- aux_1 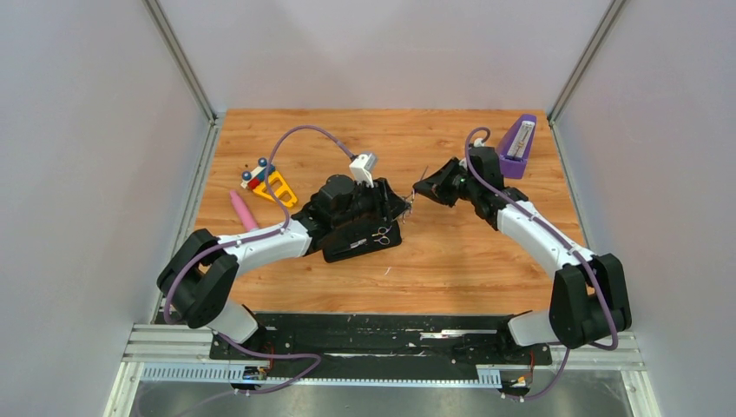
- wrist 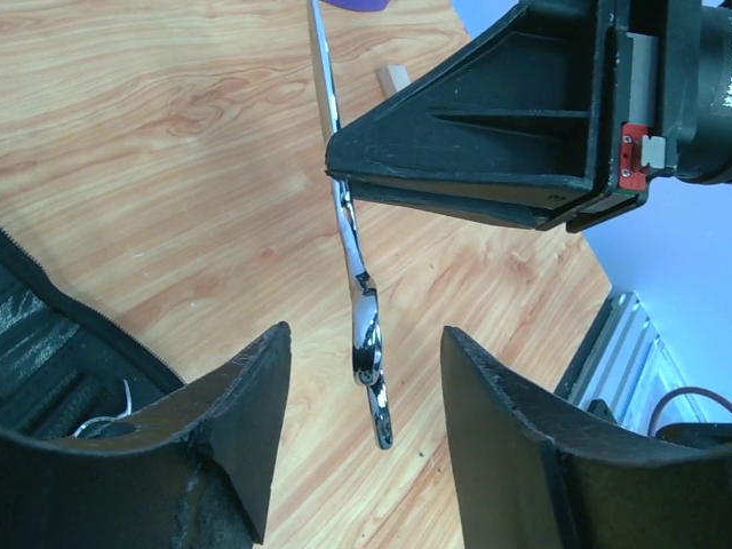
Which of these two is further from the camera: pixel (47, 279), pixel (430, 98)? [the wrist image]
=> pixel (47, 279)
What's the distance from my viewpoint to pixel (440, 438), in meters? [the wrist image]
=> 0.379
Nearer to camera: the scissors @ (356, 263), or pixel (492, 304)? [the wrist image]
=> scissors @ (356, 263)
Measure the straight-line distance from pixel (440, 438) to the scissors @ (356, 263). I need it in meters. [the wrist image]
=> 0.273
